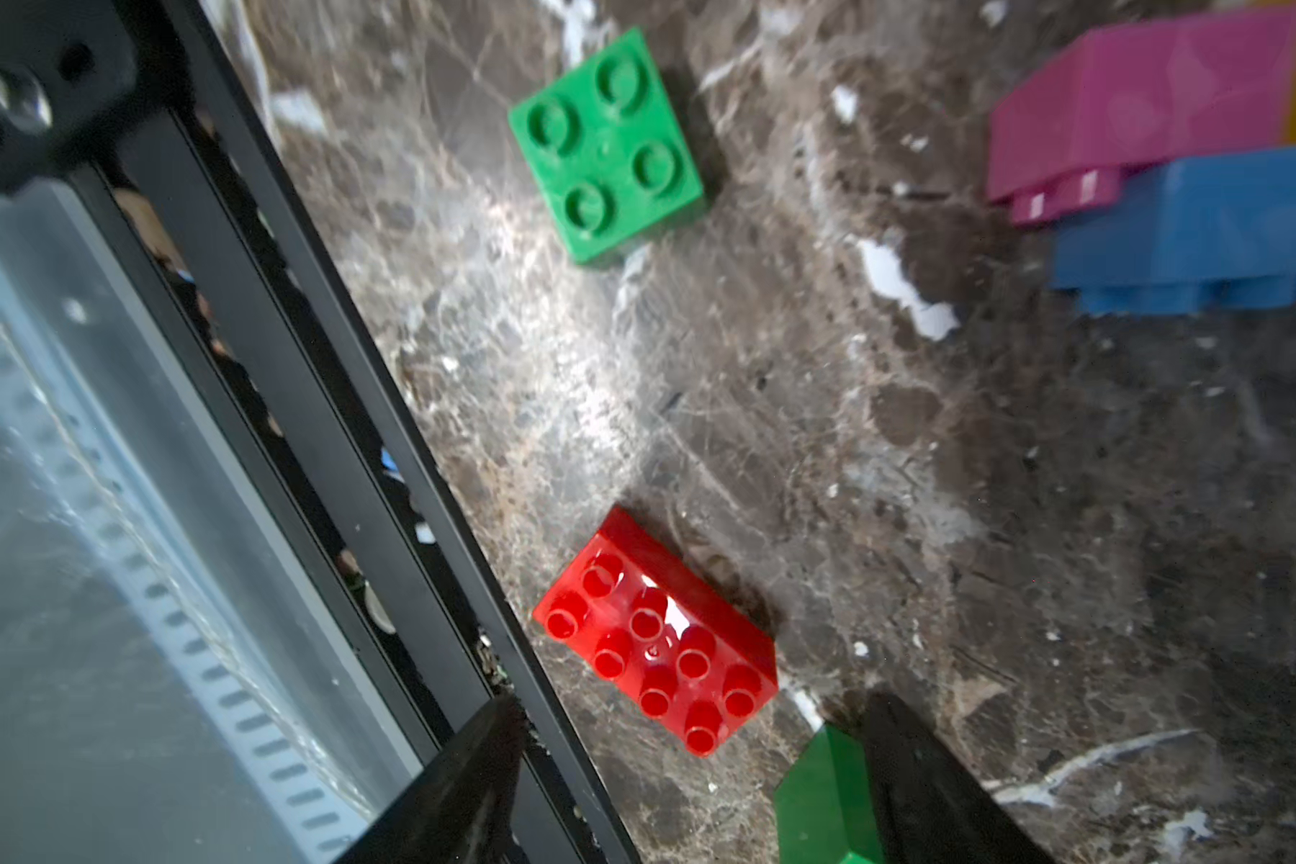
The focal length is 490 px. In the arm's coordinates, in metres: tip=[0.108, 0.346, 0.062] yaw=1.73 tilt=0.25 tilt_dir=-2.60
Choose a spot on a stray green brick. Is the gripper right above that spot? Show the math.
Stray green brick: pixel (823, 800)
Where the gripper would land: (700, 622)
Error right in the picture ≈ 0.035 m
Error up in the picture ≈ -0.048 m
Picture right, in the arm's axes = (cos(yaw), sin(yaw)) = (cos(1.73), sin(1.73)) = (-0.159, 0.987)
Picture up, in the arm's axes = (-sin(yaw), cos(yaw)) = (-0.987, -0.159)
Move = error right × picture right + error up × picture up = 0.035 × (-0.159, 0.987) + (-0.048) × (-0.987, -0.159) = (0.042, 0.042) m
Goal = tip + move = (0.108, 0.346) + (0.042, 0.042) = (0.150, 0.388) m
Length of the move = √(0.042² + 0.042²) = 0.059 m
Lined up (within 0.02 m)? 0.059 ≥ 0.02, so no
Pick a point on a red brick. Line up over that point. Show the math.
Red brick: pixel (658, 635)
Where the gripper would land: (700, 622)
Error right in the picture ≈ -0.010 m
Error up in the picture ≈ -0.001 m
Picture right, in the arm's axes = (cos(yaw), sin(yaw)) = (cos(1.73), sin(1.73)) = (-0.159, 0.987)
Picture up, in the arm's axes = (-sin(yaw), cos(yaw)) = (-0.987, -0.159)
Move = error right × picture right + error up × picture up = -0.010 × (-0.159, 0.987) + (-0.001) × (-0.987, -0.159) = (0.003, -0.010) m
Goal = tip + move = (0.108, 0.346) + (0.003, -0.010) = (0.111, 0.336) m
Length of the move = √(0.003² + (-0.010)²) = 0.010 m
Lined up before moving (within 0.02 m)? 0.010 < 0.02, so yes
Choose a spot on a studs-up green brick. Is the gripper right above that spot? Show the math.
Studs-up green brick: pixel (607, 142)
Where the gripper would land: (700, 622)
Error right in the picture ≈ -0.020 m
Error up in the picture ≈ 0.105 m
Picture right, in the arm's axes = (cos(yaw), sin(yaw)) = (cos(1.73), sin(1.73)) = (-0.159, 0.987)
Picture up, in the arm's axes = (-sin(yaw), cos(yaw)) = (-0.987, -0.159)
Move = error right × picture right + error up × picture up = -0.020 × (-0.159, 0.987) + 0.105 × (-0.987, -0.159) = (-0.100, -0.036) m
Goal = tip + move = (0.108, 0.346) + (-0.100, -0.036) = (0.008, 0.310) m
Length of the move = √((-0.100)² + (-0.036)²) = 0.106 m
Lined up (within 0.02 m)? 0.106 ≥ 0.02, so no
